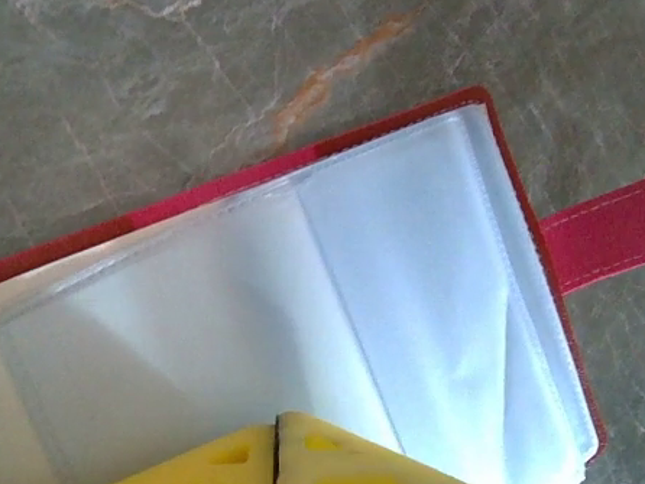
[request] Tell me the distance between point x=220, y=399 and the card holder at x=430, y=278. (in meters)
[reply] 0.054 m.
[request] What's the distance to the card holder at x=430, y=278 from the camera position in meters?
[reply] 0.126 m.
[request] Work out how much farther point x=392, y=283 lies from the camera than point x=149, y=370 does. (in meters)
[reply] 0.030 m.
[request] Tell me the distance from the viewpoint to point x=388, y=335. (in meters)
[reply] 0.118 m.
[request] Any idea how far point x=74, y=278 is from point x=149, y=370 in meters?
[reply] 0.019 m.
